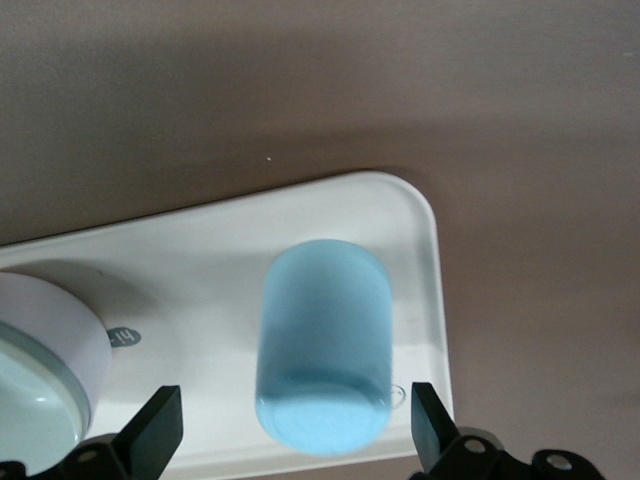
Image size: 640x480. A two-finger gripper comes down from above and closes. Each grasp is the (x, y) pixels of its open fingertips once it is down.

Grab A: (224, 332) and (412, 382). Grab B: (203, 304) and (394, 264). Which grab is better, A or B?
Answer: A

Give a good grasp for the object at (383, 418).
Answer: [[240, 375], [411, 341]]

